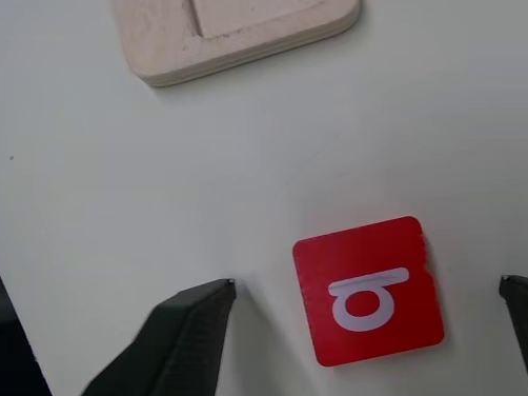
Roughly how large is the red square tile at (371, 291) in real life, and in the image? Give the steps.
Real size ≈ 3.2 cm
Opposite edges: (305, 306), (432, 278)
Size in pixels = √((432 - 305)² + (306 - 278)²) = 130 px
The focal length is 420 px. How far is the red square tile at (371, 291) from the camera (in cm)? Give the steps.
Depth = focal length × real size / size in pixels = 420 × 3.2 / 130 = 10.3 cm
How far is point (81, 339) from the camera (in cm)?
11.6
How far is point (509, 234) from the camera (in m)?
0.113
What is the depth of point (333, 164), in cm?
11.5
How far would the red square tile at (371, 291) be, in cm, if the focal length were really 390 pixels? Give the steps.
Depth = focal length × real size / size in pixels = 390 × 3.2 / 130 = 9.6 cm
